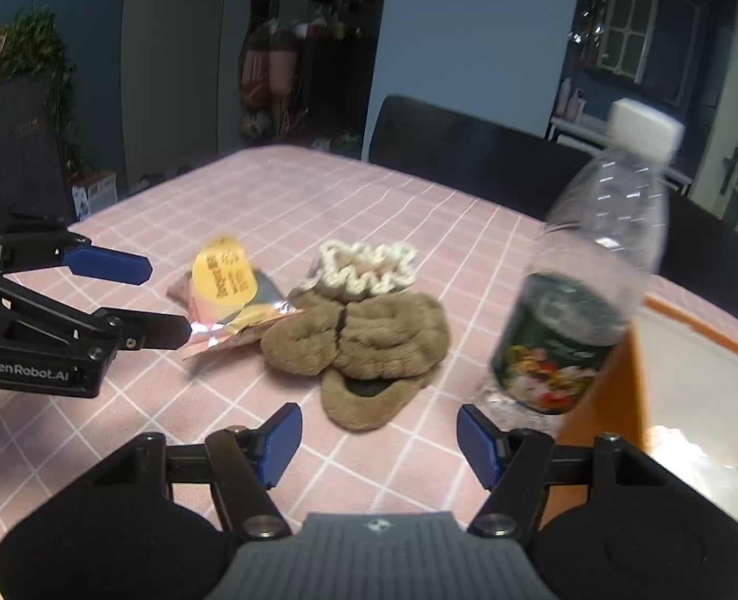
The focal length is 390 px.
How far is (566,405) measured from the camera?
191mm

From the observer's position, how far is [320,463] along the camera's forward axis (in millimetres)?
230

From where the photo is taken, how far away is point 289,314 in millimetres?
271

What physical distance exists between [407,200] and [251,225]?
0.233 m

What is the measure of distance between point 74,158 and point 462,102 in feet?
6.344

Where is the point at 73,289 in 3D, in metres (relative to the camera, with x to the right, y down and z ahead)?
(-0.312, -0.015, 0.332)

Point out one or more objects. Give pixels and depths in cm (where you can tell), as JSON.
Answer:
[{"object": "clear plastic water bottle", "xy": [583, 299]}, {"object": "cream scrunchie", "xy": [366, 270], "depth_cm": 29.9}]

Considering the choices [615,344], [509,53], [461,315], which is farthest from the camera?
[509,53]

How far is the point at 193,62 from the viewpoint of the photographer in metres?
2.055

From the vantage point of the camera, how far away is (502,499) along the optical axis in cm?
6.4

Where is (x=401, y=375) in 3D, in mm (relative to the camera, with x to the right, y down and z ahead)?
(22, 52, 267)

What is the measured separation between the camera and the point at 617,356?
7.23 inches

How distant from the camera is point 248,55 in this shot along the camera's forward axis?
95.99 inches

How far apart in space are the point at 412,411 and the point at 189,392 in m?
0.162

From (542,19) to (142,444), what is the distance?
1979mm

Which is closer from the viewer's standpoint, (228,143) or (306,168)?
(306,168)

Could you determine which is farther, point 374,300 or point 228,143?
point 228,143

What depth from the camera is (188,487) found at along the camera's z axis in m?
0.198
